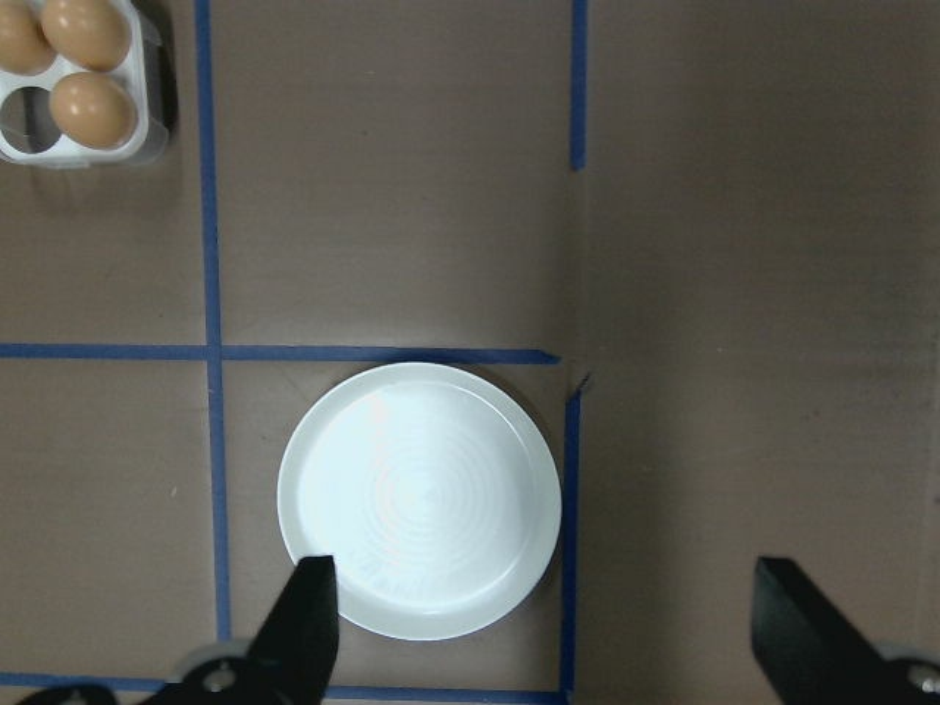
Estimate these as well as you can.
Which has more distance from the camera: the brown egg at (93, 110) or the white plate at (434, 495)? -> white plate
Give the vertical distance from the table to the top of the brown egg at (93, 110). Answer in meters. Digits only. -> 0.058
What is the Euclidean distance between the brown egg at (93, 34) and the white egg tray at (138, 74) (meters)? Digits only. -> 0.030
